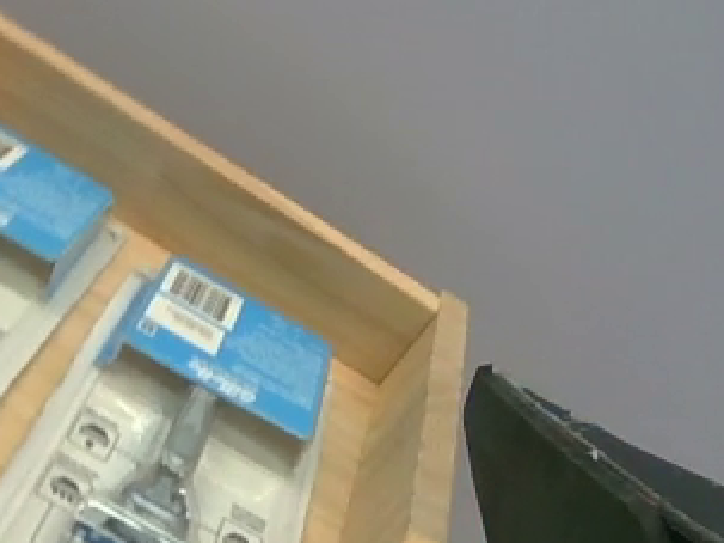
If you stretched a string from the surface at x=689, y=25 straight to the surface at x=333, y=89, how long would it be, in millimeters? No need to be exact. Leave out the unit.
161

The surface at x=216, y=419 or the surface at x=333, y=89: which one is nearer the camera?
surface at x=216, y=419

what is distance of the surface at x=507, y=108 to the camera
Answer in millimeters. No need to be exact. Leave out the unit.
458

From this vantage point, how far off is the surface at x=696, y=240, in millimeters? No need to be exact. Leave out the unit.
467

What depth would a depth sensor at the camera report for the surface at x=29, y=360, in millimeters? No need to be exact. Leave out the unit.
334

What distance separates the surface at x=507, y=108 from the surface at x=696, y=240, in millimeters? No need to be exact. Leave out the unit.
108

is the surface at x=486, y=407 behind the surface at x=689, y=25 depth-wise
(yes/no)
no

